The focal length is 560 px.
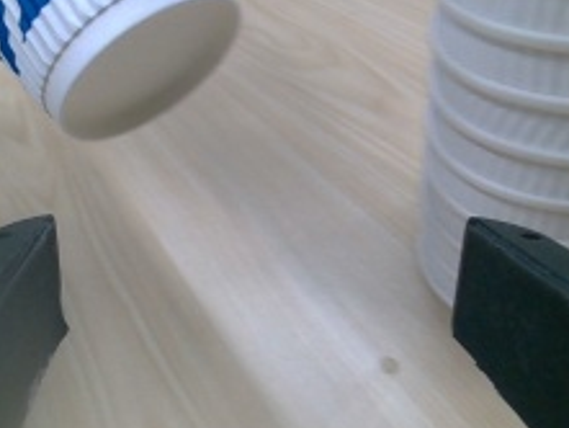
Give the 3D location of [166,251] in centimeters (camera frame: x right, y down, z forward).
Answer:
(-5.3, 1.7, 24.4)

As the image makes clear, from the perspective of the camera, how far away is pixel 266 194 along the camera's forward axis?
0.860 feet

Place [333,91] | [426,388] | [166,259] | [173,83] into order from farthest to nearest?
1. [333,91]
2. [166,259]
3. [426,388]
4. [173,83]

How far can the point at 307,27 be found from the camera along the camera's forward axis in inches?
14.69

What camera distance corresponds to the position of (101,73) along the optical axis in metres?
0.126

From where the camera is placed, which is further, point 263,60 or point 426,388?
point 263,60

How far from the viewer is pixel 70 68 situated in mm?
121

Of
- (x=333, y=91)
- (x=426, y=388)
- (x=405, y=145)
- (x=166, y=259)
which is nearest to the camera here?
(x=426, y=388)

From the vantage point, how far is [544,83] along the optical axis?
5.31 inches

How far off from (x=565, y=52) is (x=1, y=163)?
29.3 cm

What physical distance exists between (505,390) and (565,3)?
80 mm

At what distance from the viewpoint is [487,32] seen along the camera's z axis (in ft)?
0.441

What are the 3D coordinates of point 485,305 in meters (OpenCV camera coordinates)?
(0.032, 0.015, 0.095)

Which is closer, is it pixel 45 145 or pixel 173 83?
pixel 173 83

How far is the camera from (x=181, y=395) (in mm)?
192

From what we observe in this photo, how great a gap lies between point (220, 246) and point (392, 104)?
12.3cm

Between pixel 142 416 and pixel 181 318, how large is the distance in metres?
0.041

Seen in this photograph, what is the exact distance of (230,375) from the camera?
0.645 feet

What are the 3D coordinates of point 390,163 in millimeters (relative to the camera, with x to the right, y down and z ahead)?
(47, -23, 267)

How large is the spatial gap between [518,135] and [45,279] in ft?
0.383

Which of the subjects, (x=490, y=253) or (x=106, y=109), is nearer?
(x=490, y=253)

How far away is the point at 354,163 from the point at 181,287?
3.98 inches

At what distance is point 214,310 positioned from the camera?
8.57 inches
